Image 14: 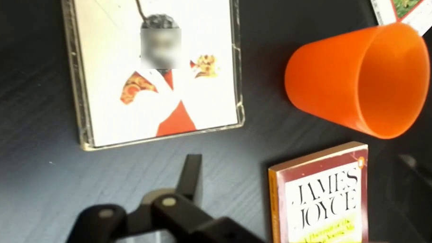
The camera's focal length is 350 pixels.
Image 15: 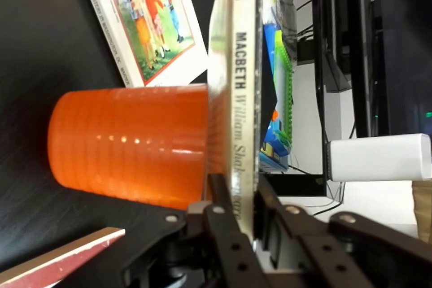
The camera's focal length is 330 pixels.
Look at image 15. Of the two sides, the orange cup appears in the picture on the left.
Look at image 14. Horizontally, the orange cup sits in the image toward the right.
